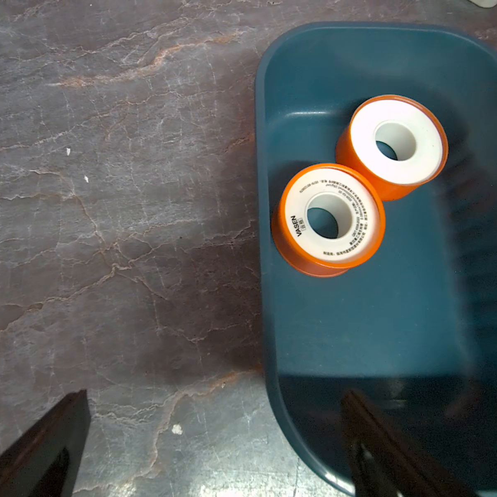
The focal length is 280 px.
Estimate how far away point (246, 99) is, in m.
0.244
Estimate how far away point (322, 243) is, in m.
0.182
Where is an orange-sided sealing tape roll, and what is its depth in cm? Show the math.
Location: (390, 119)
Opposite edges: (354, 112), (433, 178)
Span in the image = √((433 - 354)² + (178 - 112)²) = 103 px
Physical span ≈ 6.9 cm
Depth = focal length × physical span / span in the image = 280 × 6.9 / 103 = 18.8 cm
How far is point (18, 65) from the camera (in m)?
0.249
